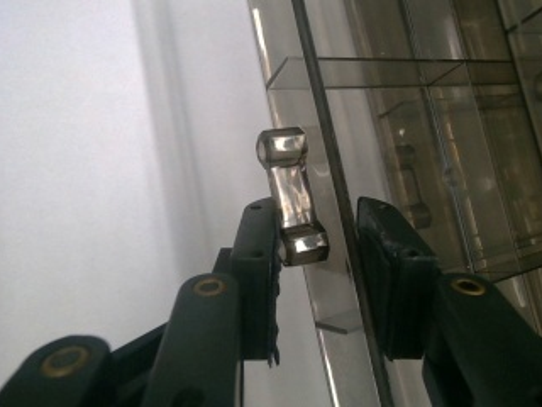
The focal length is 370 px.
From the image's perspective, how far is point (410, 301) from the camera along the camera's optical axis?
70mm

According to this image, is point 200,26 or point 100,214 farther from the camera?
point 200,26

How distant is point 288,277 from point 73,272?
0.076m

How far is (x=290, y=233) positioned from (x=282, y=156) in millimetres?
18

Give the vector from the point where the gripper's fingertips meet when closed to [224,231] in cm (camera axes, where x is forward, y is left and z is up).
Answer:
(3.3, 3.2, -0.4)

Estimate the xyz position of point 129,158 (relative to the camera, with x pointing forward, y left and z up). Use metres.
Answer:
(0.139, 0.052, 0.017)

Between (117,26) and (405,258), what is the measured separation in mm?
140

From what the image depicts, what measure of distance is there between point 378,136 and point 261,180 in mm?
59

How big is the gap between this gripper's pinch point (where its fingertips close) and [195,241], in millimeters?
52

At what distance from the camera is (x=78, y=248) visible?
0.129m

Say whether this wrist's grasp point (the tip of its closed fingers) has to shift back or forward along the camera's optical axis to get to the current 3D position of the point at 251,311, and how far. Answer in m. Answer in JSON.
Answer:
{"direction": "back", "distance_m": 0.044}

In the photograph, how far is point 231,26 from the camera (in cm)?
16.0

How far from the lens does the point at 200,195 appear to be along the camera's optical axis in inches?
5.67

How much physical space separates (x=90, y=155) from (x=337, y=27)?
12.4 centimetres

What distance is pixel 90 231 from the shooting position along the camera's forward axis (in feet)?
0.430

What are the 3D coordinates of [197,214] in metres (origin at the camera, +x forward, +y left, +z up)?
(0.143, 0.028, -0.004)

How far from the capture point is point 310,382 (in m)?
0.143

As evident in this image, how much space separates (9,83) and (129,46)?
0.043 metres

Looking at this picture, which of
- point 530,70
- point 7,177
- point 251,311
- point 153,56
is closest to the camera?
point 251,311

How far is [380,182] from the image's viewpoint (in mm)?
168

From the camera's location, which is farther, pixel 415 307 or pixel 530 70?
pixel 530 70

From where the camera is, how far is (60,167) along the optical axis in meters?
0.132

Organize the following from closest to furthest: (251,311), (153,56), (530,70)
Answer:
(251,311) → (530,70) → (153,56)

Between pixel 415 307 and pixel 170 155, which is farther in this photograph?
pixel 170 155

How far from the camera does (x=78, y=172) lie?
0.437 feet

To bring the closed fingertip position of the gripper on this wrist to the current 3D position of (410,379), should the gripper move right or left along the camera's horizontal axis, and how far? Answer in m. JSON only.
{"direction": "right", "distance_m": 0.046}

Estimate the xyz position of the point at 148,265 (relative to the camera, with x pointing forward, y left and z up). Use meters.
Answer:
(0.134, 0.044, -0.022)
